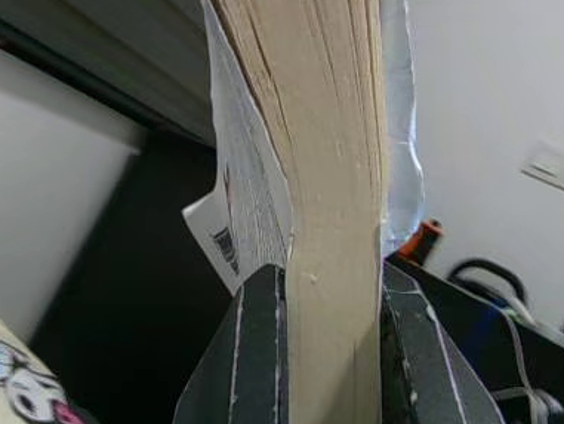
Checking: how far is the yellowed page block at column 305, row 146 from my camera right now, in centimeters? 9.6 centimetres
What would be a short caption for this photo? A worn book held in a gripper
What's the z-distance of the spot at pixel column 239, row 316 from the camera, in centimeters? 8.3 centimetres
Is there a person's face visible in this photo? No, there isn't.
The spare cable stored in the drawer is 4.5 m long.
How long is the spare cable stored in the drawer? 4.5 m
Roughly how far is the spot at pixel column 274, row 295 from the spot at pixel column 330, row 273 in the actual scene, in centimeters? 0.9 centimetres
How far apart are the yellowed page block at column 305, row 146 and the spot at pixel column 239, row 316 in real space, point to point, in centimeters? 3.0 centimetres
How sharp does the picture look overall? Somewhat soft and grainy
